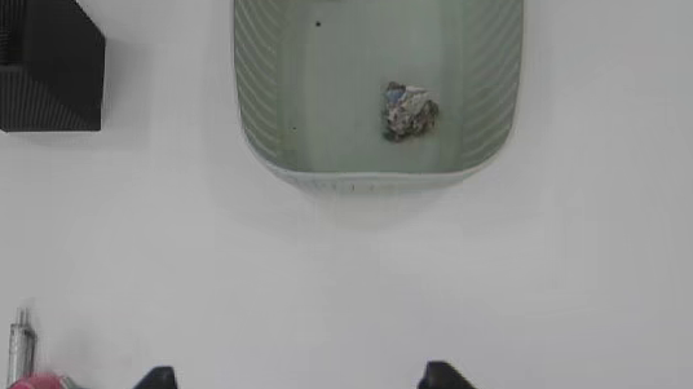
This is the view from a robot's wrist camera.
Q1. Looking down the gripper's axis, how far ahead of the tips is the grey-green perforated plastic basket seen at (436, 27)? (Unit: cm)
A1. 35.4 centimetres forward.

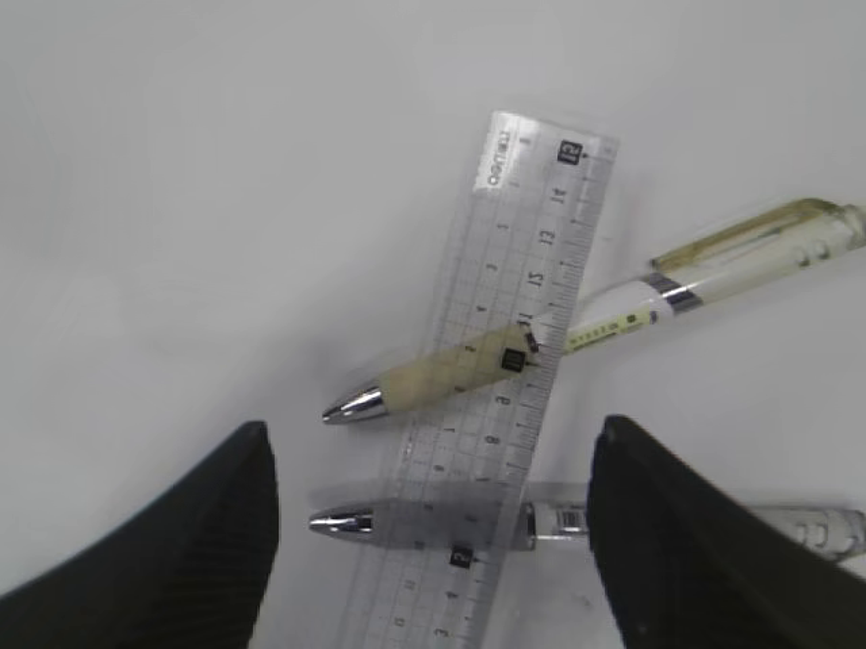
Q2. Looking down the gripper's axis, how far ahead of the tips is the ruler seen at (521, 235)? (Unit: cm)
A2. 4.5 centimetres forward.

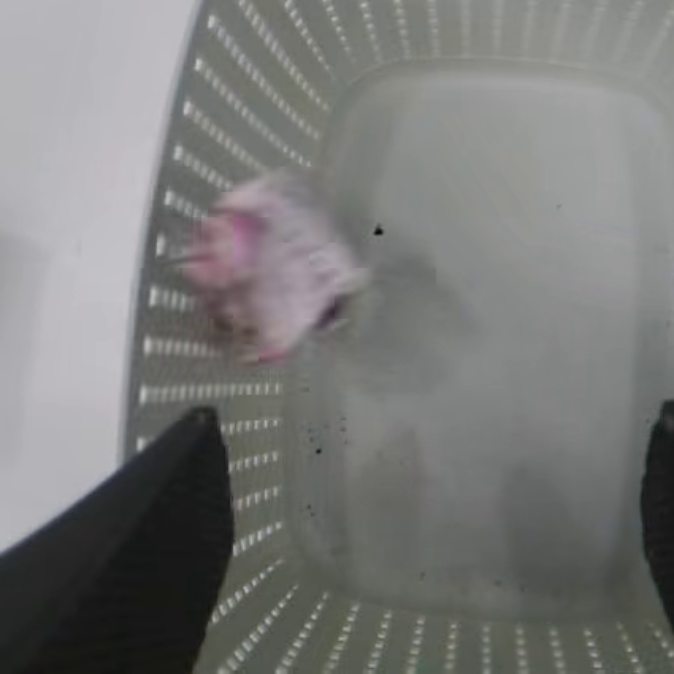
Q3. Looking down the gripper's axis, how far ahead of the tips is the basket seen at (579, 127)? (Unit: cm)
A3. 15.8 centimetres forward.

